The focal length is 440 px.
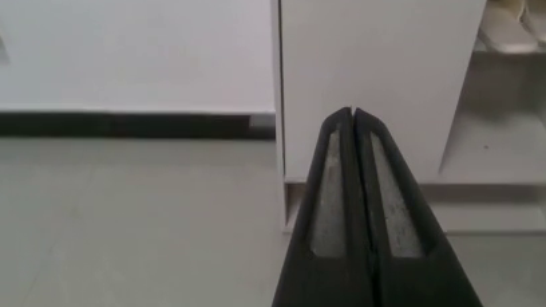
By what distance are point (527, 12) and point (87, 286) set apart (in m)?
0.80

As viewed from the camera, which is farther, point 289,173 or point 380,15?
point 289,173

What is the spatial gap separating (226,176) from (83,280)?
303mm

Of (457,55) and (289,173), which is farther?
(289,173)

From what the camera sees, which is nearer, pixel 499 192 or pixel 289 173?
pixel 289 173

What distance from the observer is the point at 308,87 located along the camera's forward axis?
554mm

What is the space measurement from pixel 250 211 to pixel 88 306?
0.964ft

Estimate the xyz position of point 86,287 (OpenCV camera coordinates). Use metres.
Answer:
(-0.291, 0.210, 0.731)

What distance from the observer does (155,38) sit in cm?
82.7

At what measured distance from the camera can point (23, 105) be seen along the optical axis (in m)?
0.95

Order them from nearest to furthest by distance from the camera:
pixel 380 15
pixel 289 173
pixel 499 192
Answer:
pixel 380 15 → pixel 289 173 → pixel 499 192

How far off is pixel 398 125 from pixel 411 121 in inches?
0.74

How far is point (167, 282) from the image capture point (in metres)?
0.73

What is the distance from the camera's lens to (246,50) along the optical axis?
0.83 meters

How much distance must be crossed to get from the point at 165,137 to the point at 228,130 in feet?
0.45

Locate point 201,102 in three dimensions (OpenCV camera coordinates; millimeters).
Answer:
(-143, -104, 912)

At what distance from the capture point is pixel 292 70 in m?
0.54

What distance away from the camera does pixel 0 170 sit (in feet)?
3.08

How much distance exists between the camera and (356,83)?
546 millimetres

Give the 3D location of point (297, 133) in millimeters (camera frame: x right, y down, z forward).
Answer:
(35, -28, 603)

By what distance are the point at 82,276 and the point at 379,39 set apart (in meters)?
0.59

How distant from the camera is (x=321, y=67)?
0.53m

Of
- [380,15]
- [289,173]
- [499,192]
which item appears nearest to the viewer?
[380,15]
